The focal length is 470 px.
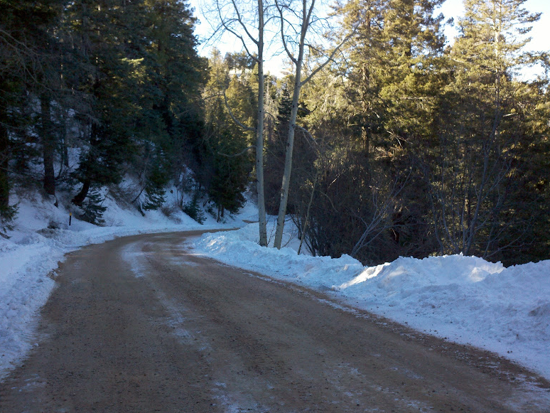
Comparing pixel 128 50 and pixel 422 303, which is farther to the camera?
pixel 128 50

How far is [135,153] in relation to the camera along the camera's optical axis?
3515 centimetres

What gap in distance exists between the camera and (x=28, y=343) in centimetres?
589

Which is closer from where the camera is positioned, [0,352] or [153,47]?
[0,352]

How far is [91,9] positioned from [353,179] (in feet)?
61.0

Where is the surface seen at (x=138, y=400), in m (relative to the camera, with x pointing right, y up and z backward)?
(-1.22, -1.73, -4.18)

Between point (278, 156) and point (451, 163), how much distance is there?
17.0 meters

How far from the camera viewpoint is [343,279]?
1065 centimetres

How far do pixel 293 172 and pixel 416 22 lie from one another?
46.1ft

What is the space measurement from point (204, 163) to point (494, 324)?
4990 centimetres

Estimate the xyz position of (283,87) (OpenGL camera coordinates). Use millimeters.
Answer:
(944, 12597, -49804)

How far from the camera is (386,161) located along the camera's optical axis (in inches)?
1147

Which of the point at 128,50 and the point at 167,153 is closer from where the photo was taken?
the point at 128,50

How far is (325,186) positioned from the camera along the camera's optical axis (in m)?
23.7

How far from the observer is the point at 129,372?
16.1 ft

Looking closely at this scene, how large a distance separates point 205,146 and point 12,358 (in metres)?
49.1

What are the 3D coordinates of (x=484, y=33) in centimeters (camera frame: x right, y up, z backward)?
(1466, 1210, -3274)

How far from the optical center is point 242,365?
5111 mm

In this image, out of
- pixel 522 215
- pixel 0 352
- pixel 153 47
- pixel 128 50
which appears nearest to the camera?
pixel 0 352

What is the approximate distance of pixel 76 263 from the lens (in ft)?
46.3

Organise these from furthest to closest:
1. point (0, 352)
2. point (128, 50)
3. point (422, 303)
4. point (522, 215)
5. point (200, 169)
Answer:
1. point (200, 169)
2. point (128, 50)
3. point (522, 215)
4. point (422, 303)
5. point (0, 352)

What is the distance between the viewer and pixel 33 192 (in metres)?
28.2

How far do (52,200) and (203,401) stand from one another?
95.8 ft
